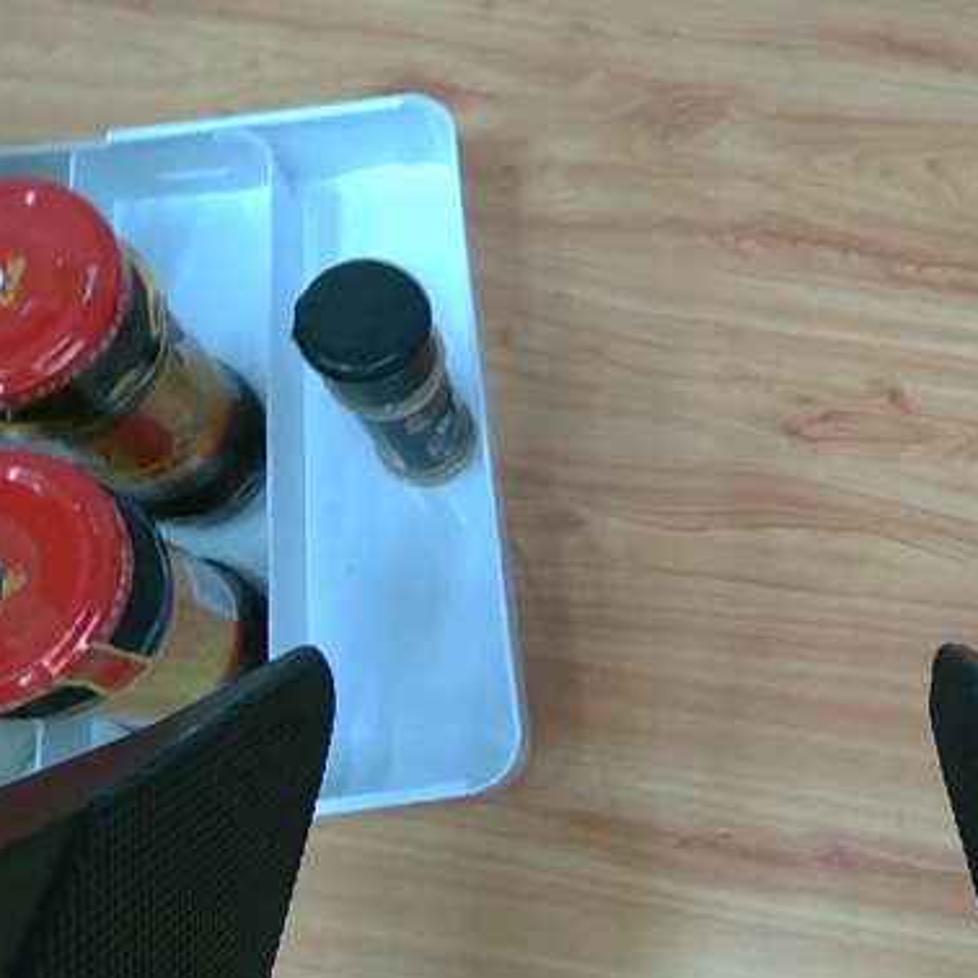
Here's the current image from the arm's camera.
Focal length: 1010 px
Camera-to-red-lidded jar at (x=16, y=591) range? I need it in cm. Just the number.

24.1

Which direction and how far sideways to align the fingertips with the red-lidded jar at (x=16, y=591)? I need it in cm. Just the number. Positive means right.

-15.0

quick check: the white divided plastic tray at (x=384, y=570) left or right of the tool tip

left

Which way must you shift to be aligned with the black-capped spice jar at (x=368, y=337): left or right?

left

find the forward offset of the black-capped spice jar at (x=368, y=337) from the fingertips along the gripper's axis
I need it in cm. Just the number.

15.5

